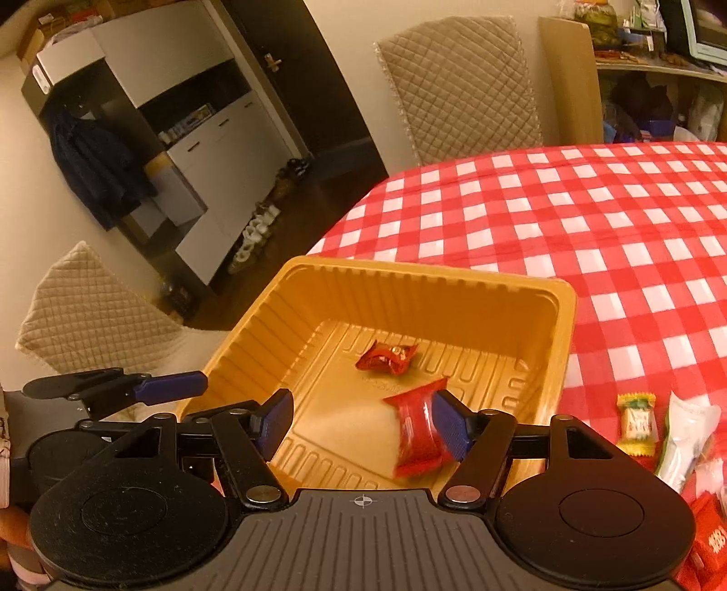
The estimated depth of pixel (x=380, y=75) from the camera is 98.2 centimeters.
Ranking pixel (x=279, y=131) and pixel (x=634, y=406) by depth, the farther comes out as pixel (x=279, y=131).
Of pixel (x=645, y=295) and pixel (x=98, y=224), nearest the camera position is pixel (x=645, y=295).
